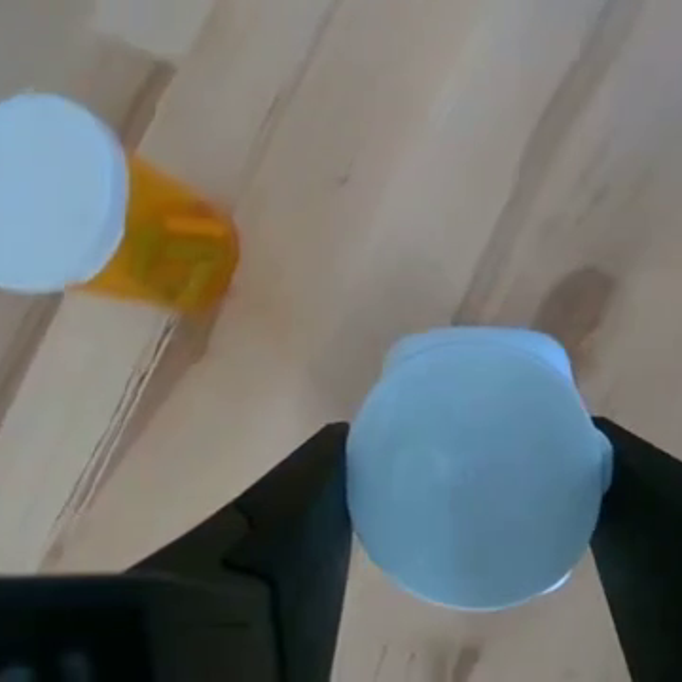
**Which side of the image is free of the white bottle seen at (480, 453), left or right?**
Left

**Should a rope on the white bottle seen at (480, 453) be pulled leftwards to centre it in the frame?**
Yes

